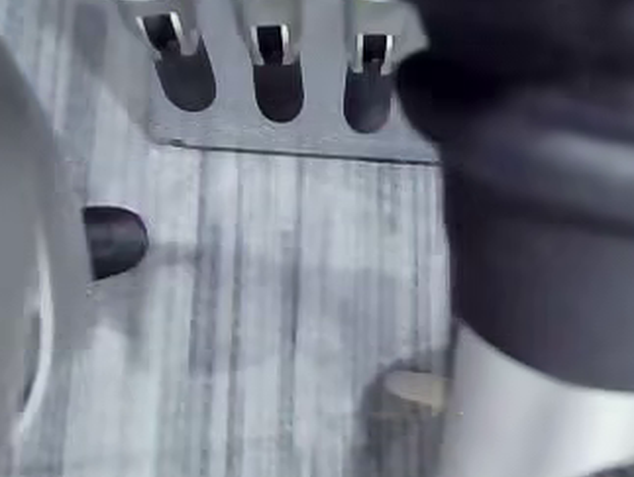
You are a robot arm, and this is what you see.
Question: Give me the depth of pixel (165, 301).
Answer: 58.1cm.

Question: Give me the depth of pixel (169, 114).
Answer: 60.5cm.

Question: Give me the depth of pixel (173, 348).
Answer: 57.6cm.

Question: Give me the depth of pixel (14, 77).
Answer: 19.3cm.

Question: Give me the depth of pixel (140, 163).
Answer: 59.2cm.

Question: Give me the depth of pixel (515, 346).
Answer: 7.6cm.

